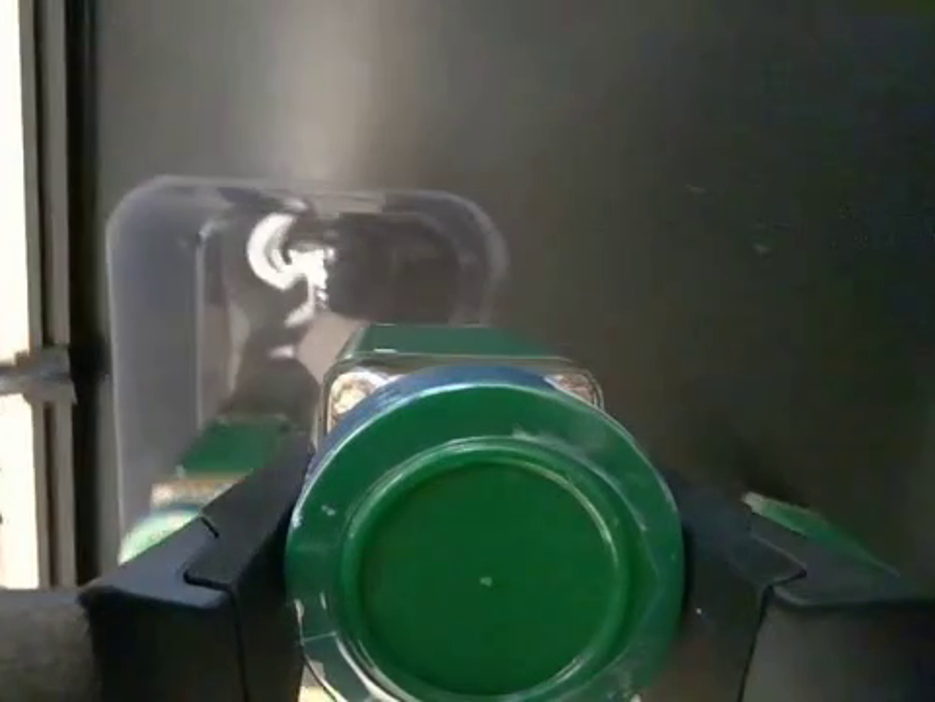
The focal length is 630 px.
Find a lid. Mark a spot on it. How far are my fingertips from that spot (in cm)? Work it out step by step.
Where the fingertips would meet: pixel (450, 467), depth ≈ 11.0 cm
Lid: pixel (484, 545), depth ≈ 6.5 cm
Ahead = object depth − fingertip depth = 6.5 − 11.0 = -4.5 cm
Right of the fingertips ≈ -0.1 cm
Down from the fingertips ≈ 0.0 cm
Straight-line distance = √(ahead² + right² + down²) = √((-4.5)² + (-0.1)² + 0.0²) = 4.5 cm
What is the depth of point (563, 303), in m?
0.302
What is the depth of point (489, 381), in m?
0.065
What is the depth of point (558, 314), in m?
0.303
